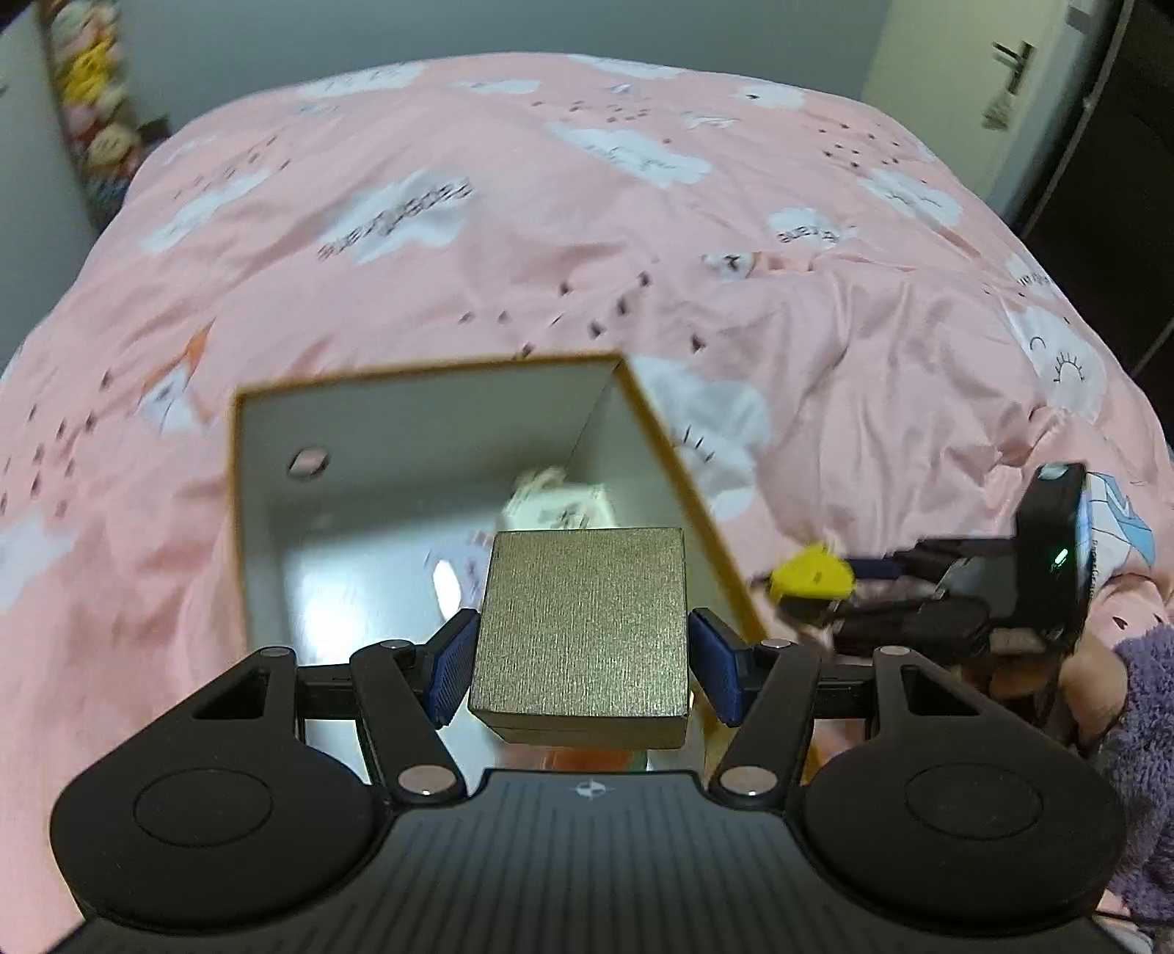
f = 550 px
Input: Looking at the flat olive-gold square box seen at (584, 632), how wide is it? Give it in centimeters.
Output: Roughly 5.0 cm.
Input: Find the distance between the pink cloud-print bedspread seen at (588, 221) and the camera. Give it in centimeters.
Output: It's about 51.7 cm away.
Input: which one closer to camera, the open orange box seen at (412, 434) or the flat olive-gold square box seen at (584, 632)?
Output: The flat olive-gold square box, it seems.
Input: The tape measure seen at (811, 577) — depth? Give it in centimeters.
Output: 33.8 cm, roughly.
